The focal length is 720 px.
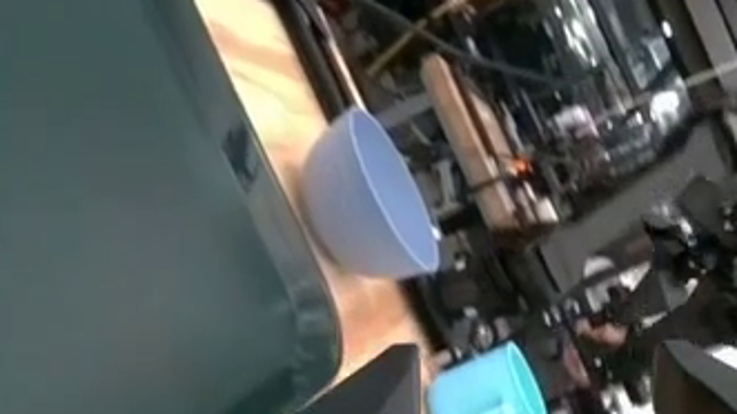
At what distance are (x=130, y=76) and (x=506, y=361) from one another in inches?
14.96

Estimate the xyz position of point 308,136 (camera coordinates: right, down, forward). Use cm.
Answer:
(-5.2, -6.4, 69.1)

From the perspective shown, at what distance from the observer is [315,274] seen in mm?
505

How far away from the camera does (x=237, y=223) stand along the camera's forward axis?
1.569ft

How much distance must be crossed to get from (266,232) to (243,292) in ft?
0.218

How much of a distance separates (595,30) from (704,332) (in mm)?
3532

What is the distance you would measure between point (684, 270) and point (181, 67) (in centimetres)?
41.4

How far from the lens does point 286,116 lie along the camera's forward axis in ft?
2.181

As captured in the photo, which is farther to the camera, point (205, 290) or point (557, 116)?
point (557, 116)

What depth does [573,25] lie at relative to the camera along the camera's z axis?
12.426ft

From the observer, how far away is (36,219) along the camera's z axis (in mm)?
322

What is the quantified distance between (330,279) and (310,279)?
3.12 inches

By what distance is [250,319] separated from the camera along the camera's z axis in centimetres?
43.7

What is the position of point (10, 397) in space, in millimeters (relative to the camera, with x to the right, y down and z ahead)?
(-122, 67, 266)

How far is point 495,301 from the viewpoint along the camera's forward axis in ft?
2.411

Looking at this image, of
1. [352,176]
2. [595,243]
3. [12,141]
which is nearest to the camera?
[12,141]

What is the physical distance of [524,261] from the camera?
2.333ft

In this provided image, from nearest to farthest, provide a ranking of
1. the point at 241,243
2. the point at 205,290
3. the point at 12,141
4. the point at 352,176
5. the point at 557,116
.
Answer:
the point at 12,141 < the point at 205,290 < the point at 241,243 < the point at 352,176 < the point at 557,116

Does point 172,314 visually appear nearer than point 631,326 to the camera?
Yes

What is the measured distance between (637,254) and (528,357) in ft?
0.513

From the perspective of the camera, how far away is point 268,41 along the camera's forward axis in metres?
0.718

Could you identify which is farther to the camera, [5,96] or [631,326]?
[631,326]

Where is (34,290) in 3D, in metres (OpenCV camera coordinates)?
(-0.128, 0.033, 0.301)
